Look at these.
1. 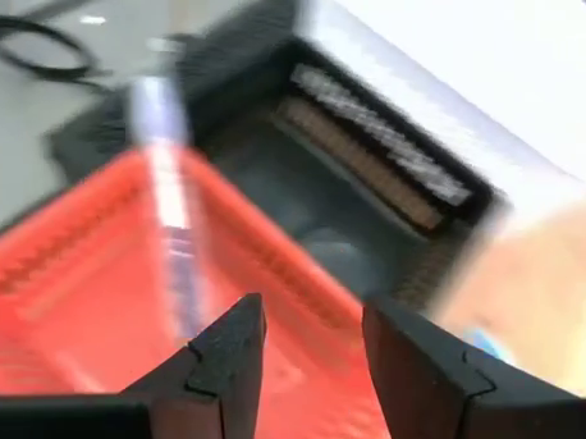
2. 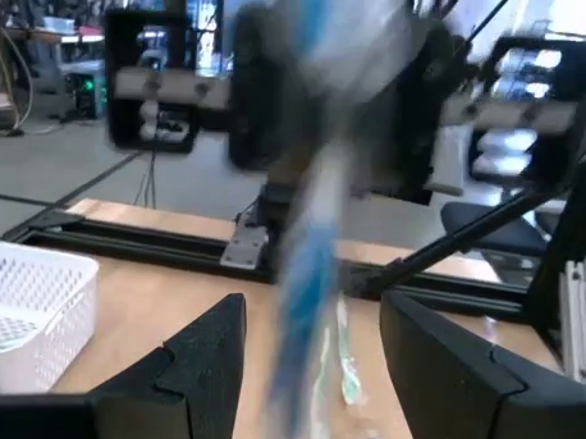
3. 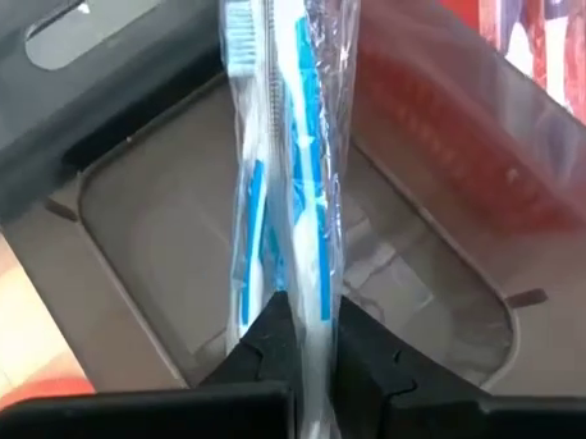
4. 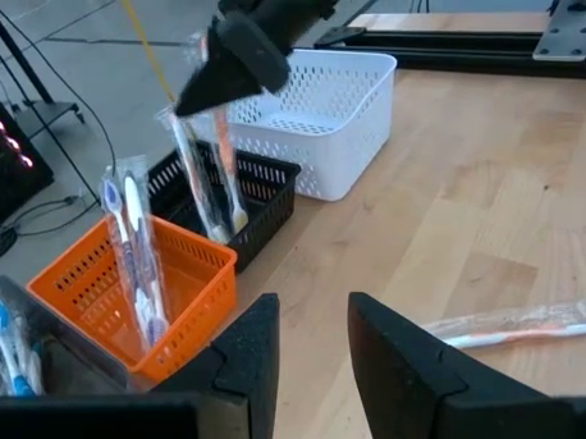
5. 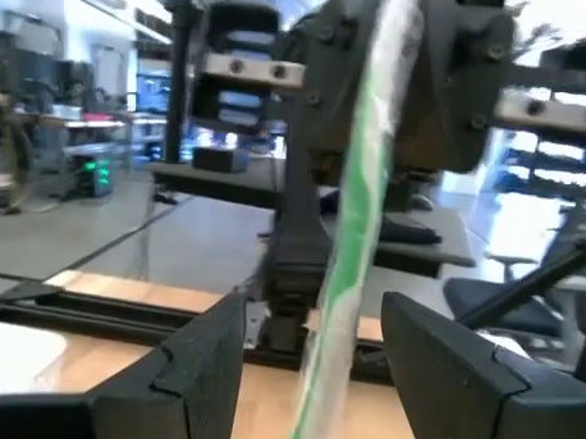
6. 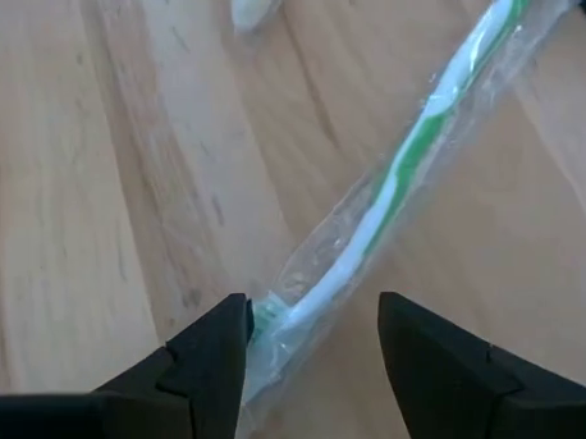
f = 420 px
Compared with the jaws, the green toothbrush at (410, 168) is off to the right.
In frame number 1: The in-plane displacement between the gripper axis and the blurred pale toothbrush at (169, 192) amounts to 0.053 meters to the left and 0.013 meters up.
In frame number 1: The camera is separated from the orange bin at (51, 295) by 0.186 meters.
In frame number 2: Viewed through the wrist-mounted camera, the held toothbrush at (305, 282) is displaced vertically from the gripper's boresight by 0.011 meters up.
